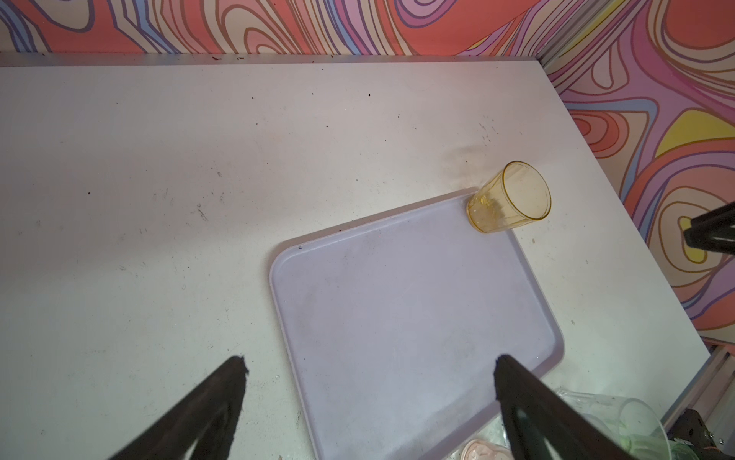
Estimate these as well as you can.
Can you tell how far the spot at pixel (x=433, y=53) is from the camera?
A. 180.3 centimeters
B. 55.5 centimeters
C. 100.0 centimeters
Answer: B.
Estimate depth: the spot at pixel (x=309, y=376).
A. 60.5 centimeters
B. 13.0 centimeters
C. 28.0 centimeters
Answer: C.
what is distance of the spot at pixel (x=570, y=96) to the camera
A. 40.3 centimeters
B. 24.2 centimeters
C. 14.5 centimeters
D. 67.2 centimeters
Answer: D.
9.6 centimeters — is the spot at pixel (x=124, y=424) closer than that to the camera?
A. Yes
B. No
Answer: B.
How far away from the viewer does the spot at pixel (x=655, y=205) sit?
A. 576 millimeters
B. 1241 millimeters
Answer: A.
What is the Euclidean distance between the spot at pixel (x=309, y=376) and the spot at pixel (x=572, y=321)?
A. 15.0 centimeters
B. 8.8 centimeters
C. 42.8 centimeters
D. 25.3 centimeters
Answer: C.
